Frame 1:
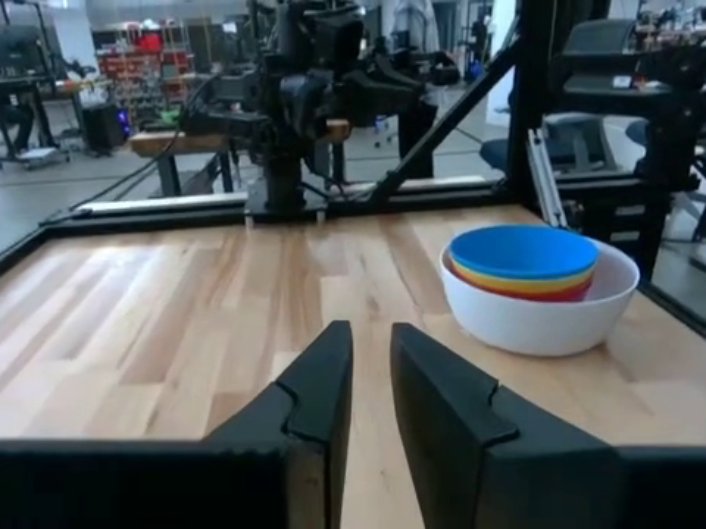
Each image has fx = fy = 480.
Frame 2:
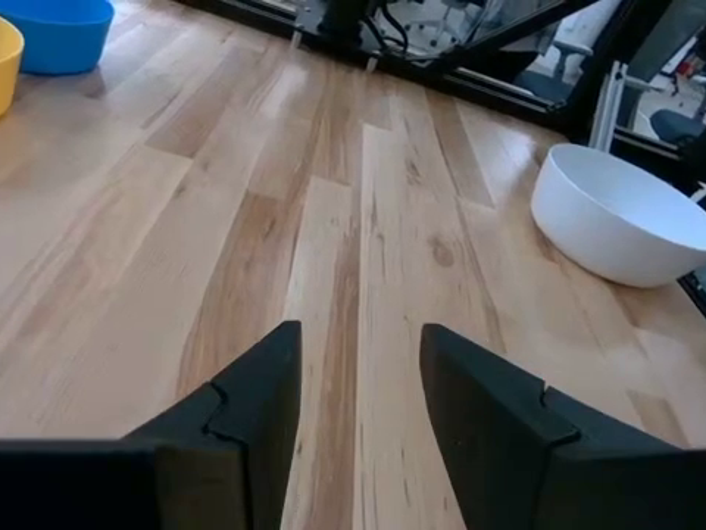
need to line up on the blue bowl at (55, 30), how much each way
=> left: 21.3 cm / up: 10.4 cm
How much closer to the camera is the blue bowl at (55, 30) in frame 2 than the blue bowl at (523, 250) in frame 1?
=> 11.0 cm
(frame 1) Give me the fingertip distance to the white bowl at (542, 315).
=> around 29.6 cm
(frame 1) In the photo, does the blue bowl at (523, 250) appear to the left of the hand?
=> no
